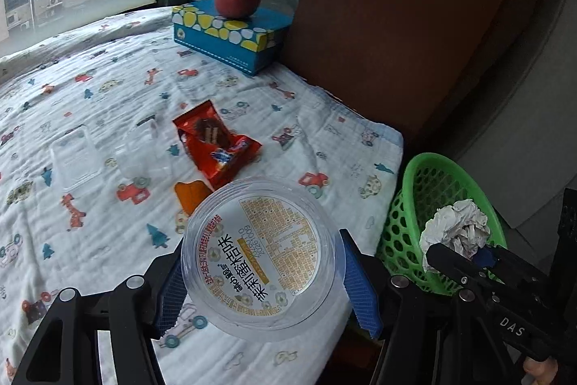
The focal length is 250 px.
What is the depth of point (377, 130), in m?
0.404
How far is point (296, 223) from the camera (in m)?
0.109
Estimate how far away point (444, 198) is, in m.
0.377
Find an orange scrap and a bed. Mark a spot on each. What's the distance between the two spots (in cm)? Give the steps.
Orange scrap: at (191, 192), depth ≈ 24.8 cm
Bed: at (104, 121), depth ≈ 30.0 cm
Difference across the image ≈ 18.1 cm
Depth difference = 30.0 − 24.8 = 5.2 cm
Distance = √(difference across the image² + depth difference²) = √(18.1² + 5.2²) = 18.8 cm
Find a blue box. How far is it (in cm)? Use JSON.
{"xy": [226, 36], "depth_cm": 39.8}
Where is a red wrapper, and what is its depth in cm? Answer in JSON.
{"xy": [217, 145], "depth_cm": 29.5}
